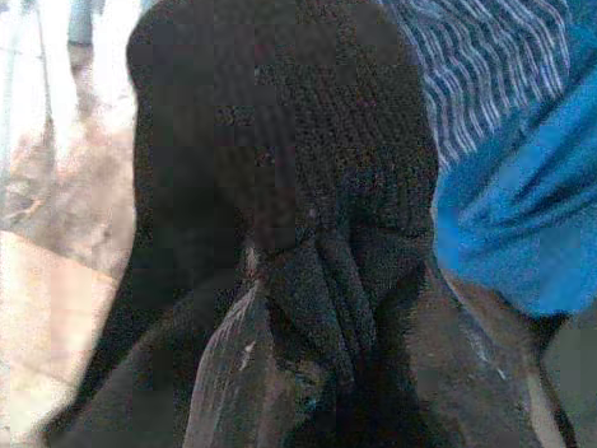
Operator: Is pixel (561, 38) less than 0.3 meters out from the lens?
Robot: No.
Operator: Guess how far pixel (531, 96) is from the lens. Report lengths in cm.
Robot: 56.3 centimeters.
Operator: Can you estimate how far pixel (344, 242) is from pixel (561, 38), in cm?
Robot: 56.0 centimeters.
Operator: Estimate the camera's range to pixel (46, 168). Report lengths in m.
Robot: 1.048 meters.
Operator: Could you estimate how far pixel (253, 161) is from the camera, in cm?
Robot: 6.6 centimeters.
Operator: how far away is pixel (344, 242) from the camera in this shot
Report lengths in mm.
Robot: 65 millimeters.
